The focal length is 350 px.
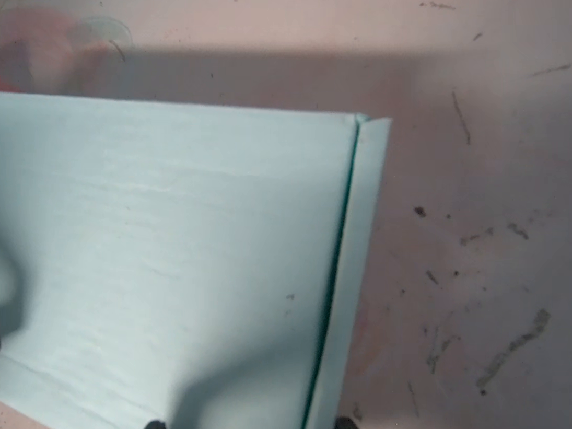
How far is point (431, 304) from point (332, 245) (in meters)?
0.049

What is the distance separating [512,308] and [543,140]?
0.155ft

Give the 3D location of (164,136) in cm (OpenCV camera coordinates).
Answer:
(-3.8, -2.2, 10.7)

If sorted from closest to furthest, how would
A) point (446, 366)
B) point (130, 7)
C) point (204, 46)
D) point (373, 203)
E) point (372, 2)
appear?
point (373, 203), point (446, 366), point (372, 2), point (204, 46), point (130, 7)

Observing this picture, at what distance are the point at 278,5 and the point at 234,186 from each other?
0.304 ft

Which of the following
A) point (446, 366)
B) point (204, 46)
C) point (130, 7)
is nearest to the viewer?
point (446, 366)

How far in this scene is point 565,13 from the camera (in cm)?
12.0

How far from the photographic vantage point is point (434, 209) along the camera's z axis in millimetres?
123

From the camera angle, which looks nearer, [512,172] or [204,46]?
[512,172]

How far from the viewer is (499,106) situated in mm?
122

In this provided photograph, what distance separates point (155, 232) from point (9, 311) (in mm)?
67

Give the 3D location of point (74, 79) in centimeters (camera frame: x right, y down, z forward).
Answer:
(-12.0, -7.1, 19.1)

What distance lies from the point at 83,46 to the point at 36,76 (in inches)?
1.61

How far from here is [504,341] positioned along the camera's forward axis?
0.365ft

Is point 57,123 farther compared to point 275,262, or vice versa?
point 57,123

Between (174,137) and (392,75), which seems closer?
(174,137)

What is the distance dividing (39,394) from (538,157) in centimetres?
17.3

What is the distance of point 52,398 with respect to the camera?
0.345ft

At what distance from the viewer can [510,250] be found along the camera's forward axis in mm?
115

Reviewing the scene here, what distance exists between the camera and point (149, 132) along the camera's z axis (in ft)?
0.357

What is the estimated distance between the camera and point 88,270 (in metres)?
0.108

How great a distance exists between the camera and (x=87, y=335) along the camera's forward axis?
4.13 inches

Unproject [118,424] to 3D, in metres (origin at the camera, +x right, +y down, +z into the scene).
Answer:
(-0.051, 0.059, 0.098)
